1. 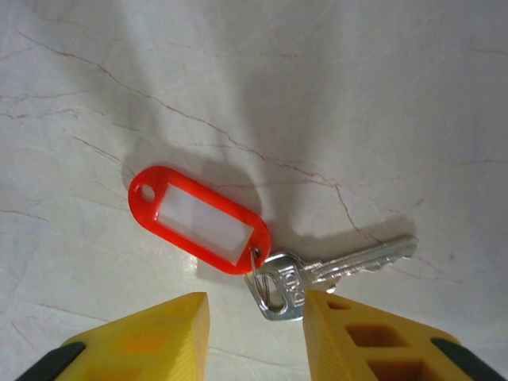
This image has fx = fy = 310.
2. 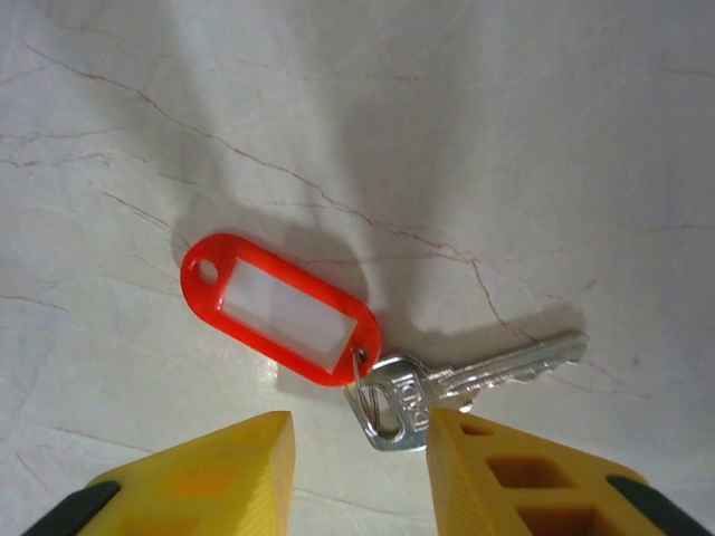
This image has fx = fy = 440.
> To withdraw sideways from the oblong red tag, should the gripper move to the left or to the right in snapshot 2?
right
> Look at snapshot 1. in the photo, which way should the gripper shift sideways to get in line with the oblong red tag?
left
